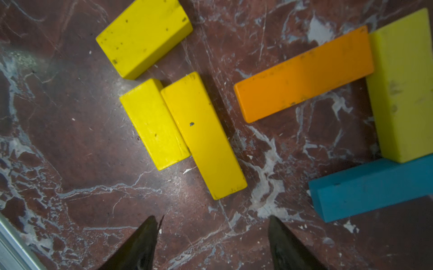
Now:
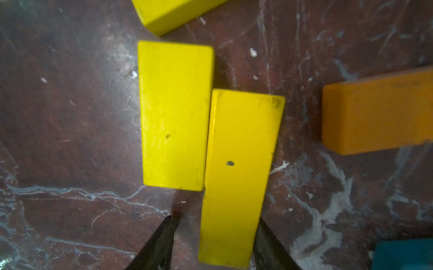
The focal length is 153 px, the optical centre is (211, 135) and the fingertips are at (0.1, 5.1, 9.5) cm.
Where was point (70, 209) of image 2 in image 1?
[97, 202]
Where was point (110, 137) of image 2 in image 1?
[116, 145]
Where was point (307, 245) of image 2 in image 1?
[261, 195]
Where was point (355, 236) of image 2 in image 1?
[292, 180]
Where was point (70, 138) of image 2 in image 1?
[92, 151]
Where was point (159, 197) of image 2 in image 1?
[153, 180]
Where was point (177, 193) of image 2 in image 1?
[164, 174]
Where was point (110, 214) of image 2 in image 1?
[123, 200]
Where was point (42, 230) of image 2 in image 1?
[80, 223]
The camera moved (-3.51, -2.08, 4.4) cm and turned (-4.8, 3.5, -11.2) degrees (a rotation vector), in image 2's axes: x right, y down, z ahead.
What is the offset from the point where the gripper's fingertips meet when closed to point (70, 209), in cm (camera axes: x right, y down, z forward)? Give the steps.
Match in image 1: (97, 202)
Lens distortion: small
Without the rotation = (97, 202) rotated by (4.8, -3.5, 11.2) degrees = (75, 166)
Shift in y = 166 - 209 = -43 px
Pixels from centre = 166 - 135 = 31 px
Depth = (focal length * move down - pixels from centre * move ahead) / shift = (153 * (-2.08) - 31 * 4.4) / (-43) = (-318.24 - 136.4) / (-43) = -454.64 / (-43) = 10.6 cm
Right of the camera ≈ -9.8 cm
Down from the camera ≈ 4.8 cm
From the fingertips = (right, down, depth) - fingertips = (-9.8, 4.8, 10.6) - (0.1, 5.1, 9.5) = (-9.9, -0.3, 1.1) cm
Would closing now pinch that exact spot? no
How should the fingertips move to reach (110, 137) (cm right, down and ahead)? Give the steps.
Match in image 1: (116, 145)
Lens distortion: small
Without the rotation = (116, 145) rotated by (4.8, -3.5, 11.2) degrees = (103, 112)
Shift in y = 112 - 137 = -25 px
Pixels from centre = 112 - 135 = -23 px
Depth = (focal length * move down - pixels from centre * move ahead) / shift = (153 * (-2.08) - (-23) * 4.4) / (-25) = (-318.24 - (-101.2)) / (-25) = -217.04 / (-25) = 8.7 cm
Right of the camera = (x - centre x) * depth / focal length = (110 - 211) * 8.7 / 153 = -5.7 cm
Down from the camera = (y - centre y) * depth / focal length = (137 - 135) * 8.7 / 153 = 0.1 cm
From the fingertips = (right, down, depth) - fingertips = (-5.7, 0.1, 8.7) - (0.1, 5.1, 9.5) = (-5.8, -5.0, -0.8) cm
Would closing now pinch that exact spot? no
